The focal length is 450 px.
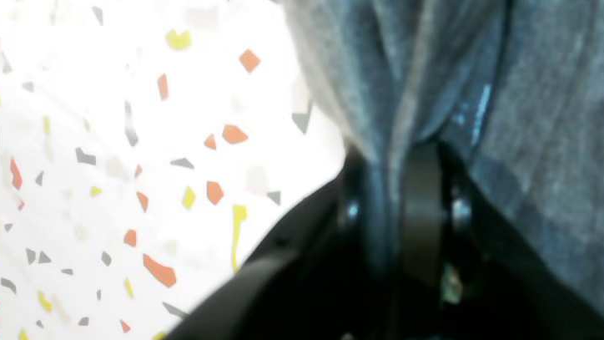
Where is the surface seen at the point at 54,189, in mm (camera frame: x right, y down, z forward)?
(-117, 10, 250)

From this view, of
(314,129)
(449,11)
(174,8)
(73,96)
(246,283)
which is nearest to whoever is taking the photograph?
(246,283)

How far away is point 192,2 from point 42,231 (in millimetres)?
149

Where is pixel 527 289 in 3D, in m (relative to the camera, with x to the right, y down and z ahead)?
(0.037, 0.020, 0.069)

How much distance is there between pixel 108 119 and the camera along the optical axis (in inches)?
8.71

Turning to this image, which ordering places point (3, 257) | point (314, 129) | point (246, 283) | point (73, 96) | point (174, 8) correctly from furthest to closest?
point (3, 257), point (73, 96), point (174, 8), point (314, 129), point (246, 283)

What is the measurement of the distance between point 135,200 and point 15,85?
10.1 centimetres

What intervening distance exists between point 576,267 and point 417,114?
0.181 ft

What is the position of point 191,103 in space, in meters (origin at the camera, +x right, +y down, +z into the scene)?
(-0.041, -0.025, 0.190)

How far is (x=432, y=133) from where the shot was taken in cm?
10.5

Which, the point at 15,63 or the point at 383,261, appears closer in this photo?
the point at 383,261

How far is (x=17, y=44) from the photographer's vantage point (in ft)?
0.848

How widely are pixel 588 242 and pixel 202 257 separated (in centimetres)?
14.5

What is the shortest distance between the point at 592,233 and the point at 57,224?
0.242 meters

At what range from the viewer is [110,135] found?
0.724 feet

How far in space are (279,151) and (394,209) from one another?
0.253ft

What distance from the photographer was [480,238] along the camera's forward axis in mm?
82

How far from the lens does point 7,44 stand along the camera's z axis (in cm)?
26.5

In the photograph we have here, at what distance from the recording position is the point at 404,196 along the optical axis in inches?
3.70

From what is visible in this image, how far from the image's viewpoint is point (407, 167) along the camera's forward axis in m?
0.098

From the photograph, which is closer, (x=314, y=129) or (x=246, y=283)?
(x=246, y=283)

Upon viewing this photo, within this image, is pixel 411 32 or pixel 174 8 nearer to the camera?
pixel 411 32

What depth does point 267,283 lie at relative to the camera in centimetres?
7.9
